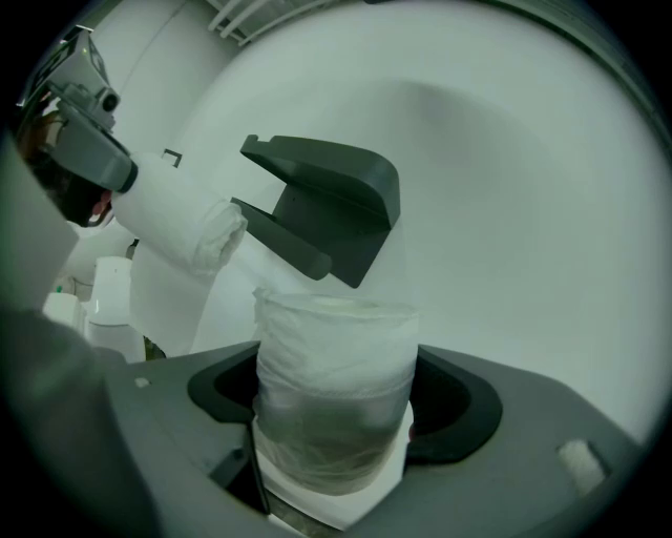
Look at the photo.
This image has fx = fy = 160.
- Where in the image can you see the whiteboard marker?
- No whiteboard marker in this image.
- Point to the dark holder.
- [326, 204]
